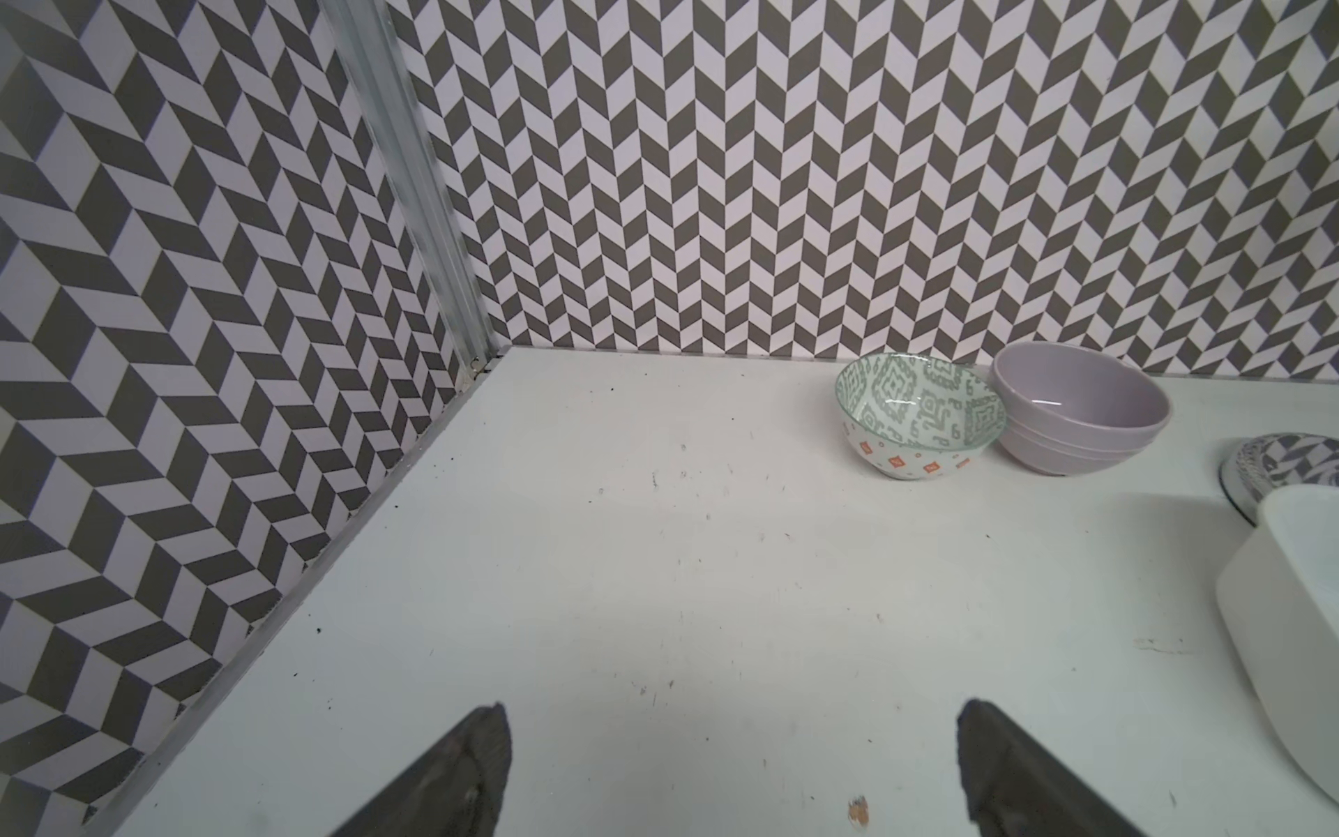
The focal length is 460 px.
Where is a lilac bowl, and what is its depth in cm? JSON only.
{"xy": [1079, 405], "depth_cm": 39.8}
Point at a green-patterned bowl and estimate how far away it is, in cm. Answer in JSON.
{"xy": [916, 417], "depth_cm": 39.7}
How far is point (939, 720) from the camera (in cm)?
23.8
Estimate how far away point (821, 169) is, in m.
0.417
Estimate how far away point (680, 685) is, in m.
0.252
